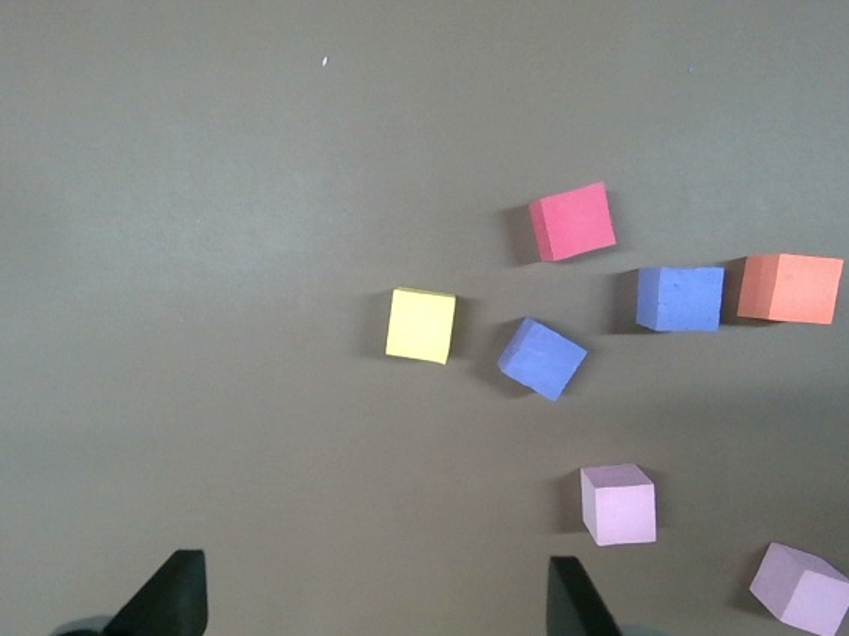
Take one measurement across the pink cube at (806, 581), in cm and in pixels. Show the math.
Actual size ≈ 7.9 cm
Opposite edges: (785, 623), (818, 559)
Apparent size = √((818 - 785)² + (623 - 559)²) = 72 px
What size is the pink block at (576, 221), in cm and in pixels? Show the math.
Actual size ≈ 7.0 cm
Opposite edges: (536, 233), (609, 213)
Apparent size = √((609 - 536)² + (233 - 213)²) = 76 px
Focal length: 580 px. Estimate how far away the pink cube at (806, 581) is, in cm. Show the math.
Depth = focal length × actual size / apparent size = 580 × 7.9 / 72 = 63.6 cm
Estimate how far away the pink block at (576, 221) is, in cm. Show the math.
Depth = focal length × actual size / apparent size = 580 × 7.0 / 76 = 53.4 cm
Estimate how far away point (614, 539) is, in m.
0.59
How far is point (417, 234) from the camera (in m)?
0.60
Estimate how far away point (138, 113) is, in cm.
59.0
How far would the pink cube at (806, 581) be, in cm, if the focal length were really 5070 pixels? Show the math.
Depth = focal length × actual size / apparent size = 5070 × 7.9 / 72 = 556.3 cm
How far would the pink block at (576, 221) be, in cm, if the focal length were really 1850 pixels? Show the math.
Depth = focal length × actual size / apparent size = 1850 × 7.0 / 76 = 170.4 cm
